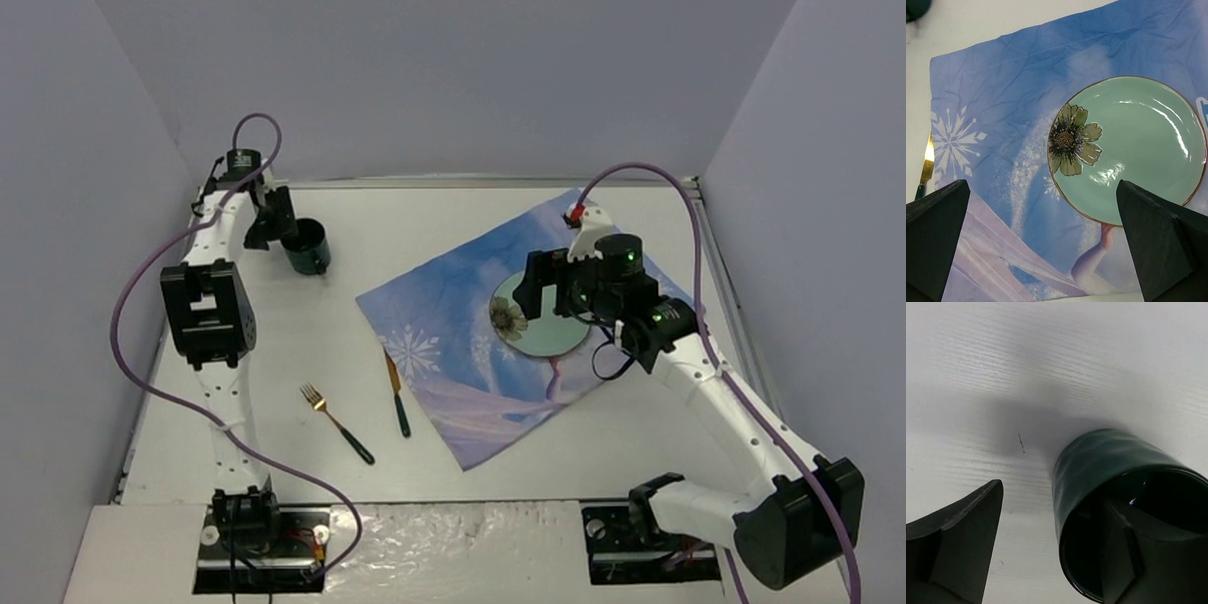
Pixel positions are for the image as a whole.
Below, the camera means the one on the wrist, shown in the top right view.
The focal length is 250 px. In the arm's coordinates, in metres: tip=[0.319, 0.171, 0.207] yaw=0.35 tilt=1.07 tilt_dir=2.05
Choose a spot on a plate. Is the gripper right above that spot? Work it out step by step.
Plate: at (1138, 144)
Going straight down, the gripper lands at: (1076, 193)
Gap right in the picture ≈ 0.083 m
Gap up in the picture ≈ 0.063 m
Picture right, in the arm's axes = (cos(yaw), sin(yaw)) = (cos(0.35), sin(0.35)) = (0.939, 0.343)
Picture up, in the arm's axes = (-sin(yaw), cos(yaw)) = (-0.343, 0.939)
Move = gap right * picture right + gap up * picture up = 0.083 * (0.939, 0.343) + 0.063 * (-0.343, 0.939) = (0.056, 0.088) m
Target = tip + move = (0.319, 0.171) + (0.056, 0.088) = (0.375, 0.259) m
Length of the move = sqrt(0.056^2 + 0.088^2) = 0.104 m
Lined up (within 0.02 m)? 0.104 >= 0.02, so no
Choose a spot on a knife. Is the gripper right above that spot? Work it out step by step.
Knife: at (926, 166)
Going straight down, the gripper lands at: (1076, 193)
Gap right in the picture ≈ -0.247 m
Gap up in the picture ≈ 0.046 m
Picture right, in the arm's axes = (cos(yaw), sin(yaw)) = (cos(0.35), sin(0.35)) = (0.939, 0.343)
Picture up, in the arm's axes = (-sin(yaw), cos(yaw)) = (-0.343, 0.939)
Move = gap right * picture right + gap up * picture up = -0.247 * (0.939, 0.343) + 0.046 * (-0.343, 0.939) = (-0.248, -0.042) m
Target = tip + move = (0.319, 0.171) + (-0.248, -0.042) = (0.071, 0.129) m
Length of the move = sqrt((-0.248)^2 + (-0.042)^2) = 0.252 m
Lined up (within 0.02 m)? 0.252 >= 0.02, so no
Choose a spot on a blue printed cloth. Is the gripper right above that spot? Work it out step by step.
Blue printed cloth: at (1005, 75)
Going straight down, the gripper lands at: (1076, 193)
Gap right in the picture ≈ -0.109 m
Gap up in the picture ≈ 0.189 m
Picture right, in the arm's axes = (cos(yaw), sin(yaw)) = (cos(0.35), sin(0.35)) = (0.939, 0.343)
Picture up, in the arm's axes = (-sin(yaw), cos(yaw)) = (-0.343, 0.939)
Move = gap right * picture right + gap up * picture up = -0.109 * (0.939, 0.343) + 0.189 * (-0.343, 0.939) = (-0.167, 0.140) m
Target = tip + move = (0.319, 0.171) + (-0.167, 0.140) = (0.152, 0.311) m
Length of the move = sqrt((-0.167)^2 + 0.140^2) = 0.218 m
Lined up (within 0.02 m)? 0.218 >= 0.02, so no
